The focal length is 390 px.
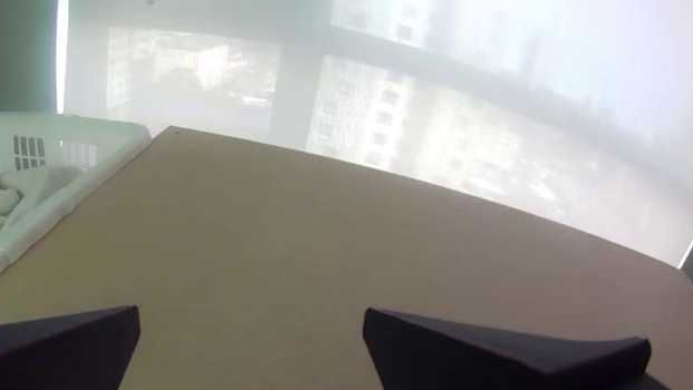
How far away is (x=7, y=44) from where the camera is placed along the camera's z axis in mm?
650

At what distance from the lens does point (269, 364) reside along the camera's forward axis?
232mm

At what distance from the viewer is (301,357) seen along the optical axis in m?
0.246

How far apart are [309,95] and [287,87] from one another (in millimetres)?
47

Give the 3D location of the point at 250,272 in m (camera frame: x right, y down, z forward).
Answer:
(-0.079, 0.065, 0.309)

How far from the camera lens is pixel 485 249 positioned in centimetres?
45.9

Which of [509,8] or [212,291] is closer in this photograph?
[212,291]

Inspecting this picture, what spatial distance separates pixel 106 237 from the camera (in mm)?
289

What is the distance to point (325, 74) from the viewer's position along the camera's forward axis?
73.4 centimetres

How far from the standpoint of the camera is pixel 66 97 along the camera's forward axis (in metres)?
0.722

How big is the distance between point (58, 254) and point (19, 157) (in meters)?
0.421

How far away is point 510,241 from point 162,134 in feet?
1.717

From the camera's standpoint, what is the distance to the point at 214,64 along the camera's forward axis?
2.333ft

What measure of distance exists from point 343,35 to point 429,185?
1.094ft

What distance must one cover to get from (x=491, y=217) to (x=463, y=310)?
9.72 inches

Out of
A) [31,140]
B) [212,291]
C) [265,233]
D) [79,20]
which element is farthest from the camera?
[79,20]

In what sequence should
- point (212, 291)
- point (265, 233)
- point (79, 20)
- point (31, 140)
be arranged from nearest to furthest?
point (212, 291) < point (265, 233) < point (31, 140) < point (79, 20)

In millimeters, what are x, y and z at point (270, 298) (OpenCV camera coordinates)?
(-57, 80, 288)

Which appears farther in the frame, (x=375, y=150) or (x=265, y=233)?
(x=375, y=150)

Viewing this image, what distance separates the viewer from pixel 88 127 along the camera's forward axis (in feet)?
1.614

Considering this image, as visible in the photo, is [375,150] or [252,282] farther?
[375,150]

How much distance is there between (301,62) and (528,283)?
559 mm

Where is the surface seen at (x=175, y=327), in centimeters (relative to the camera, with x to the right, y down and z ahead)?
(-11.4, 9.2, 23.4)
